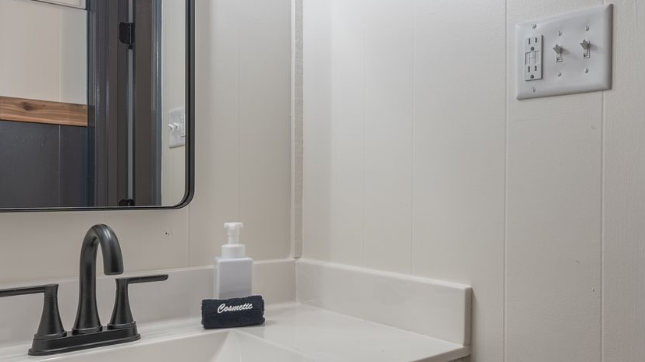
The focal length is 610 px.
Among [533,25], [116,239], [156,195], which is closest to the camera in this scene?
[533,25]

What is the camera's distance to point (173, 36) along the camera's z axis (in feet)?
4.30

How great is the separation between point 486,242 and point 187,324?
1.96 feet

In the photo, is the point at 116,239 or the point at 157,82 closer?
the point at 116,239

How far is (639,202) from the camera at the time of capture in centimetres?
73

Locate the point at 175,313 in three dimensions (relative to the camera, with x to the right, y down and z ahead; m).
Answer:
(-0.26, 0.26, 1.29)

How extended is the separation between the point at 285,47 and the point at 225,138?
0.82 feet

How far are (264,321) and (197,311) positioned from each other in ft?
0.49

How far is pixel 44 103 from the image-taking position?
3.94 feet

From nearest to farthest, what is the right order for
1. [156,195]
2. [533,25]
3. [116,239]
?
[533,25] → [116,239] → [156,195]

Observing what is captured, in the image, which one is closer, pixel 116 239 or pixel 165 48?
pixel 116 239

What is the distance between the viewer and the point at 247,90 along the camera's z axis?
140cm

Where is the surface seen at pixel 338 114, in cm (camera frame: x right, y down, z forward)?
(5, -14, 131)

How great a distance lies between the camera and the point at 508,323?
0.91 meters

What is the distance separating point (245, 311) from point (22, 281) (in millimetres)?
354

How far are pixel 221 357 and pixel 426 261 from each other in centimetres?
39

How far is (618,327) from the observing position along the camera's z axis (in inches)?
29.8

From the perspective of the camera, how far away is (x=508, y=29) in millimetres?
924

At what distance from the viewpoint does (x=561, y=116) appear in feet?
2.75

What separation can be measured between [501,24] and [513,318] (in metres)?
0.46

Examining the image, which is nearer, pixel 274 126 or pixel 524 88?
pixel 524 88

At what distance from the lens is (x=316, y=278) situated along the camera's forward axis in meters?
1.35

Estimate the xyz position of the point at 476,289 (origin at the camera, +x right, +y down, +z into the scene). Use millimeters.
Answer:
(253, 177, 972)
